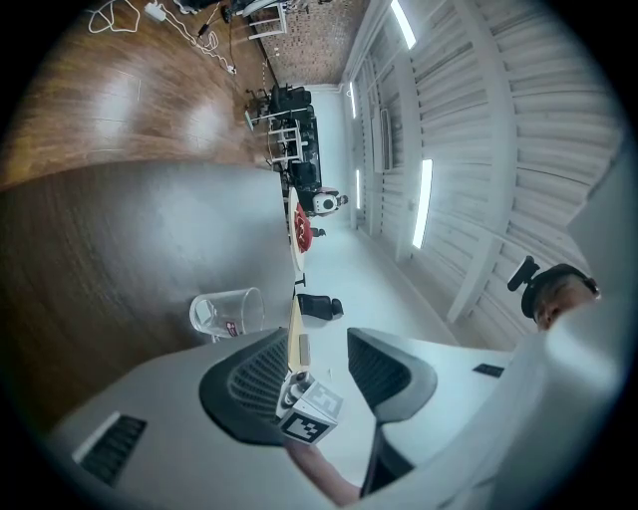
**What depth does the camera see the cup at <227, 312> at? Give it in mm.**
198 millimetres

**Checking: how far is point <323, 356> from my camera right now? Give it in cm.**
174.8 centimetres

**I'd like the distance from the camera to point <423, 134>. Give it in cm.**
209.2 centimetres

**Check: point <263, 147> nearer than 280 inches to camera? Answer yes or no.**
yes

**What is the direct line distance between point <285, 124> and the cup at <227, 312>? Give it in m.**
5.643 metres

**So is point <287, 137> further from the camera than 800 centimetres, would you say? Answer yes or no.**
no

